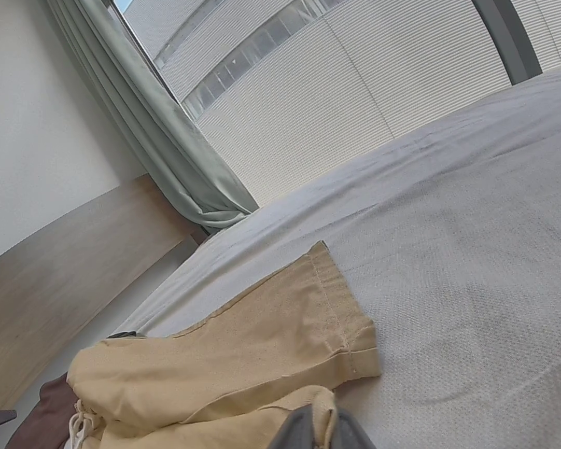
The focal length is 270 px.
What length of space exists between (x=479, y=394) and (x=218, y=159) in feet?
4.382

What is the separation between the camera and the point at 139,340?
371 mm

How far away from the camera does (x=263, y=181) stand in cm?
134.2

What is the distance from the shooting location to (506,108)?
44.8 centimetres

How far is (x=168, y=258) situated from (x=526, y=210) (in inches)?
52.53

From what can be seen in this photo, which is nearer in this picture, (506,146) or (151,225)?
(506,146)

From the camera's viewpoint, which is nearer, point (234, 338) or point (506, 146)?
point (234, 338)

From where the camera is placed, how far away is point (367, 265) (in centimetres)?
24.1

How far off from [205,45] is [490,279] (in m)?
1.481

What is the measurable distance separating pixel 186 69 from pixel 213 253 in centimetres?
97.6

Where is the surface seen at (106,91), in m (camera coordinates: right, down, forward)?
(-0.889, -0.690, 1.213)

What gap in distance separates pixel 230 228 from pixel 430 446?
120.0cm

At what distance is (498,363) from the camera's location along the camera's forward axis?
0.085 metres

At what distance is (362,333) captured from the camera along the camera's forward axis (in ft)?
0.439

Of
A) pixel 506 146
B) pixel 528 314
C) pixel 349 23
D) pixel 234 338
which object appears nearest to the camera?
pixel 528 314

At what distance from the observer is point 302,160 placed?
124.0 cm

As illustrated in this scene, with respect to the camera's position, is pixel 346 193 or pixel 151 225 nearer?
pixel 346 193

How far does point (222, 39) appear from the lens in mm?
1158

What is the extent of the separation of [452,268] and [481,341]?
0.071m

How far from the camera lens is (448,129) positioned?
562mm

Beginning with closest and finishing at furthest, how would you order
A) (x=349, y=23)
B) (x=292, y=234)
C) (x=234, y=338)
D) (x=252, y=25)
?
(x=234, y=338), (x=292, y=234), (x=349, y=23), (x=252, y=25)

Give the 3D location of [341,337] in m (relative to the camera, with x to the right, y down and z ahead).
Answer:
(0.033, 0.062, 0.138)

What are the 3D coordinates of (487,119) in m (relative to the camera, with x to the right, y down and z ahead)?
(0.420, -0.238, 0.451)
